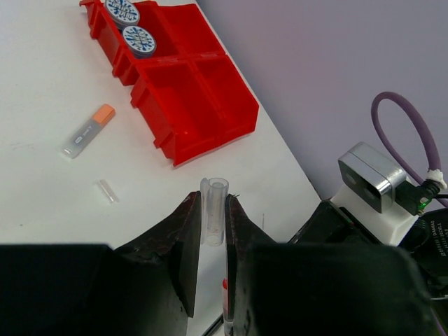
Query: What does the orange-capped stick seen at (88,130) measure lengthwise? Use centimeters.
Result: It measures roughly 11.2 centimeters.
Query: width of the orange-capped stick seen at (88,130)? Use centimeters.
Result: It measures about 2.5 centimeters.
Query: Can you tell how far the orange-capped stick seen at (88,130) is from the camera? Use centimeters.
Result: 44.1 centimeters.
